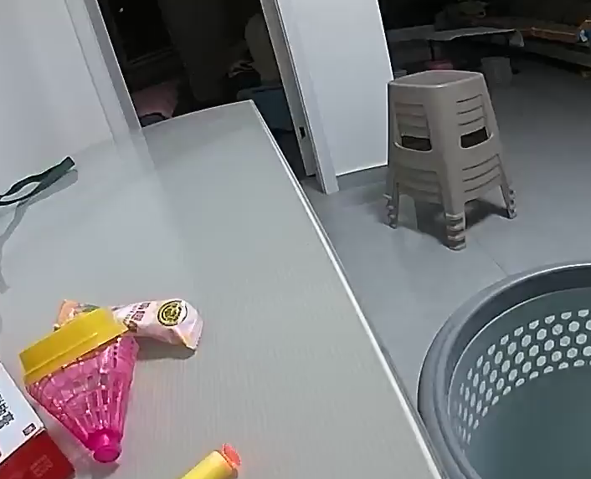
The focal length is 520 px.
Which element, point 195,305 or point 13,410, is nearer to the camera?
point 13,410

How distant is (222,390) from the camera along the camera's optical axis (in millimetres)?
271

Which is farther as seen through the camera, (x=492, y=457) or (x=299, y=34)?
(x=299, y=34)

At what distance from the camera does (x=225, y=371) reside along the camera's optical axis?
0.285 metres

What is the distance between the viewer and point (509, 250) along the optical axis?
1.708 meters

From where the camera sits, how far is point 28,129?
1943 mm

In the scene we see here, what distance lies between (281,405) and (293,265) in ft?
0.471

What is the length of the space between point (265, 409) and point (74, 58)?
2275 millimetres

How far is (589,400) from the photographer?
14.08 inches

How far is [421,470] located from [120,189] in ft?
2.116

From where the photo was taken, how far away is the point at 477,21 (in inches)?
218.08

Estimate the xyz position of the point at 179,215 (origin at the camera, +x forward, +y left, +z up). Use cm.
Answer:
(54.5, 12.3, 2.9)

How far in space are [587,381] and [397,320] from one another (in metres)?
1.154

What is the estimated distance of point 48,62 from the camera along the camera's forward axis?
6.613 feet

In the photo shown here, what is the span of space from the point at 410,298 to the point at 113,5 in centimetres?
506.5

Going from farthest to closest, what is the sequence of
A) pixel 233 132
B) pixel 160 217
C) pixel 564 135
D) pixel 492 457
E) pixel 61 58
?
pixel 564 135 → pixel 61 58 → pixel 233 132 → pixel 160 217 → pixel 492 457

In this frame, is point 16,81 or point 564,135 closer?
point 16,81

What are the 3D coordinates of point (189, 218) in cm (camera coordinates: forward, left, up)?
(52.7, 10.8, 2.4)

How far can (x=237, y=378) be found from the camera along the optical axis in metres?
0.278

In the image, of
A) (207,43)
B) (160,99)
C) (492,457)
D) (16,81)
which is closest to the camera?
(492,457)

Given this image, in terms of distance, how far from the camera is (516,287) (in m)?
0.329

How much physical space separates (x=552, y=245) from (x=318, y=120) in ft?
3.931

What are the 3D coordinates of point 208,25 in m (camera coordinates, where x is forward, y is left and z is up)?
(5.146, 0.918, 2.346)
